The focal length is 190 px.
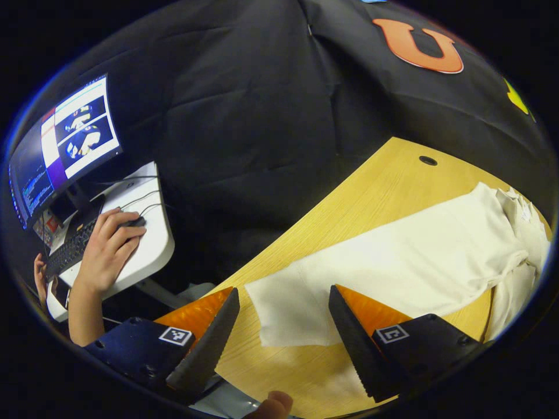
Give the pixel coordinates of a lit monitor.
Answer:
(61, 139)

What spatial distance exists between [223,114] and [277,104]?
19.2cm

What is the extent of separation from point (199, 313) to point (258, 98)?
0.68 m

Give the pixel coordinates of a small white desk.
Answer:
(151, 233)

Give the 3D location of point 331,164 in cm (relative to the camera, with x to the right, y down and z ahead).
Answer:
(21.8, -21.5, 74.4)

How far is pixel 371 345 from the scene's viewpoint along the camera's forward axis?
5.7cm

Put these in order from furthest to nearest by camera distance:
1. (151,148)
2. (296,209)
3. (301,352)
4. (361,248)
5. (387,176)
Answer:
1. (296,209)
2. (151,148)
3. (387,176)
4. (361,248)
5. (301,352)

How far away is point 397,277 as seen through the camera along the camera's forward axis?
172 millimetres

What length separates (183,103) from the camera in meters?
0.50

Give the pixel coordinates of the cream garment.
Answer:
(521, 233)

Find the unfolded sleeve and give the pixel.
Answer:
(381, 267)

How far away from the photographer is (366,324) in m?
0.08

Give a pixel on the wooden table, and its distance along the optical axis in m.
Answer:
(375, 192), 0.315 m

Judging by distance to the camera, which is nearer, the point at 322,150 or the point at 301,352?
the point at 301,352

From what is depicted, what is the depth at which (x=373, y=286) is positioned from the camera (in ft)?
0.56

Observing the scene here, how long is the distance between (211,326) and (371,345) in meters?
0.09

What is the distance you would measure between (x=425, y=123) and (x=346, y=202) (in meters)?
0.47

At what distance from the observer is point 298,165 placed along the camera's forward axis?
0.72 meters

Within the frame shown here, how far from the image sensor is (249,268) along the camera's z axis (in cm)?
23.1

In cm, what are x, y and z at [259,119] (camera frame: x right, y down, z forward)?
(-7.4, -36.4, 59.2)

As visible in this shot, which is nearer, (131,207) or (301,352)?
(301,352)

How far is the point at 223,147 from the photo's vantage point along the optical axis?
0.63 m
